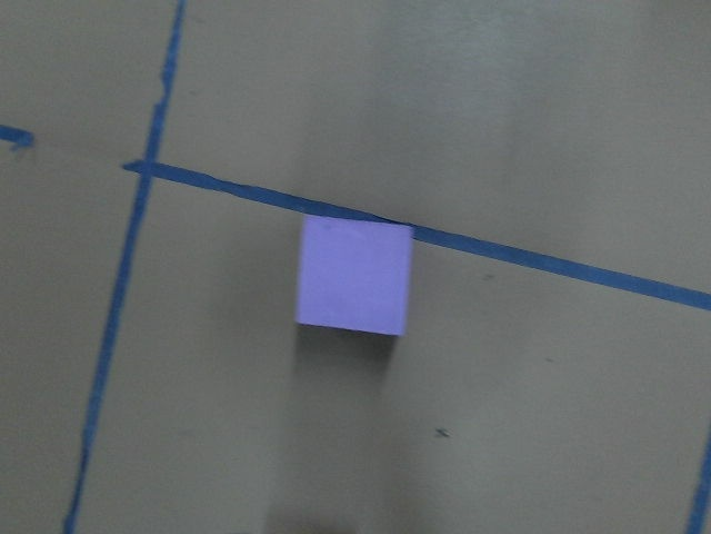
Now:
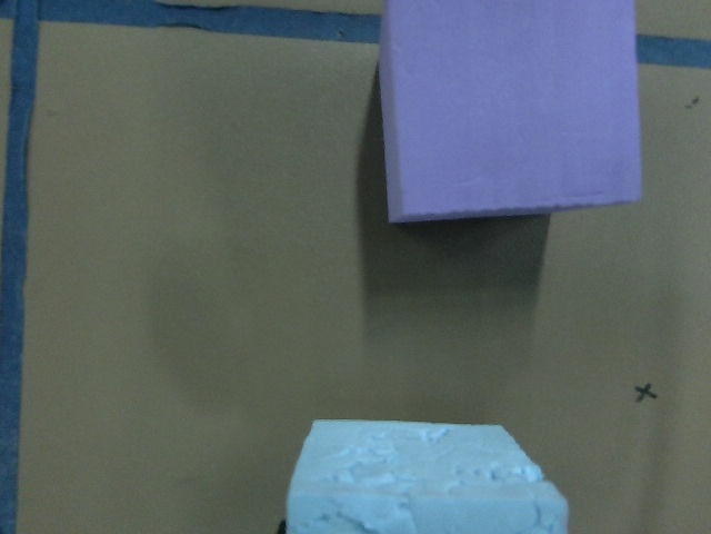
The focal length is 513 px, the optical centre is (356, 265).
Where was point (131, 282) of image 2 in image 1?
[144, 309]
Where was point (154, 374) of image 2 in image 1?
[147, 359]
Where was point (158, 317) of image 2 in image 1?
[154, 330]
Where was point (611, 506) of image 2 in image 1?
[376, 483]
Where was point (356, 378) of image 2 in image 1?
[250, 383]
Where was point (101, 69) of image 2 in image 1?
[150, 198]
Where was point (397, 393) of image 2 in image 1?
[270, 395]
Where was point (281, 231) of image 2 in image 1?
[225, 297]
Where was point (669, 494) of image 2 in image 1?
[410, 483]
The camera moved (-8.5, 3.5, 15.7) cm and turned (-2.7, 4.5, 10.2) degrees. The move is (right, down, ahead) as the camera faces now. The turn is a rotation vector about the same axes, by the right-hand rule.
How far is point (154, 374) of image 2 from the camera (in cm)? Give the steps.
In image 1: (147, 359)
Lens distortion: small
Corrected for the turn = (147, 359) rotated by (2.7, -4.5, -10.2) degrees = (119, 377)
Shift in x = 119 - 154 = -35 px
Pixels from centre = 119 - 356 = -237 px
Depth = (focal length × move right - pixels from centre × move ahead) / shift = (513 × (-8.5) - (-237) × 15.7) / (-35) = (-4360.5 - (-3720.9)) / (-35) = -639.6 / (-35) = 18.3 cm
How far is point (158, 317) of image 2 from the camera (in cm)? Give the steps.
In image 1: (154, 330)
Lens distortion: small
Corrected for the turn = (154, 330) rotated by (2.7, -4.5, -10.2) degrees = (121, 347)
Shift in x = 121 - 158 = -37 px
Pixels from centre = 121 - 356 = -235 px
Depth = (focal length × move right - pixels from centre × move ahead) / shift = (513 × (-8.5) - (-235) × 15.7) / (-37) = (-4360.5 - (-3689.5)) / (-37) = -671 / (-37) = 18.1 cm
